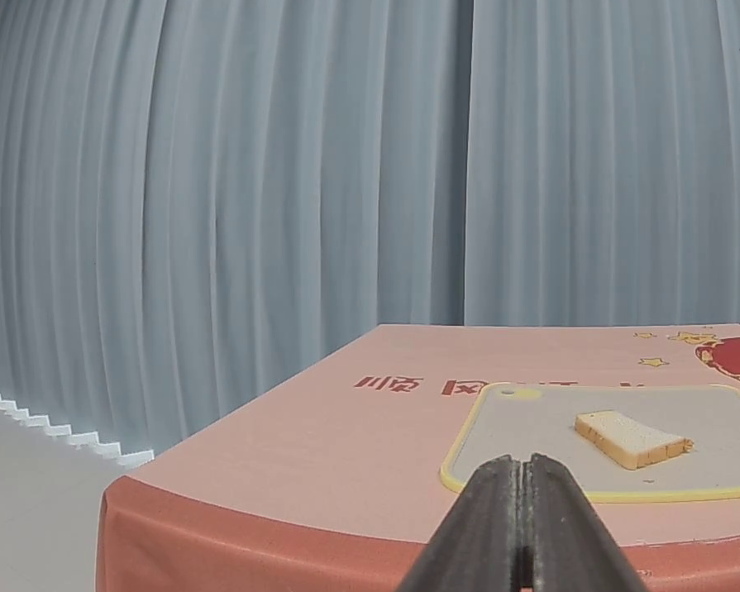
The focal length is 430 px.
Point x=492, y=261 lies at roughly 1.20 m from the camera.
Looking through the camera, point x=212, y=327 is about 1.58 m away.
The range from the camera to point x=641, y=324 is 1.08 m.
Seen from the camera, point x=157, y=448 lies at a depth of 1.73 m.
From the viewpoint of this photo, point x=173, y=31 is 1.52 m away.
